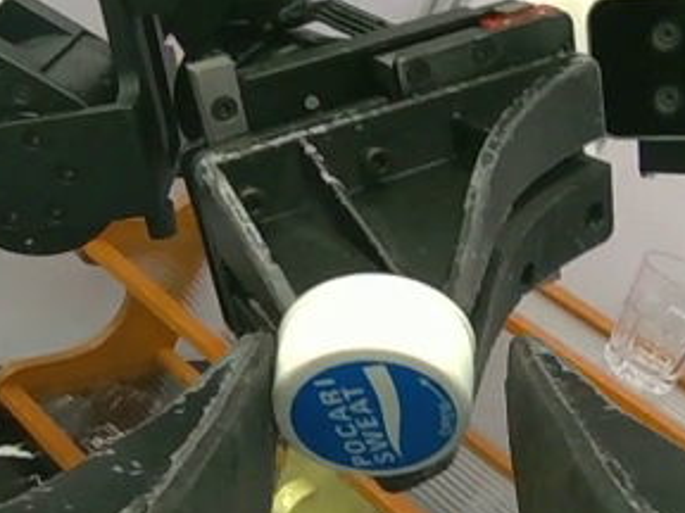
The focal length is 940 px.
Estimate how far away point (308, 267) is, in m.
0.189
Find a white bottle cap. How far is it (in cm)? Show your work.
Location: (374, 347)
Edge pixels: (365, 473), (383, 274)
Apparent size = √((383 - 365)² + (473 - 274)²) = 200 px
True size ≈ 2.9 cm
Distance = focal length · true size / apparent size = 940 · 2.9 / 200 = 13.6 cm
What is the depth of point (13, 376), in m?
0.748
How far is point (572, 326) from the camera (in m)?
0.631
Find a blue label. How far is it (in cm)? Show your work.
Location: (374, 419)
Edge pixels: (291, 418), (457, 418)
Apparent size = 457 - 291 = 166 px
True size ≈ 2.3 cm
Distance = focal length · true size / apparent size = 940 · 2.3 / 166 = 13.0 cm
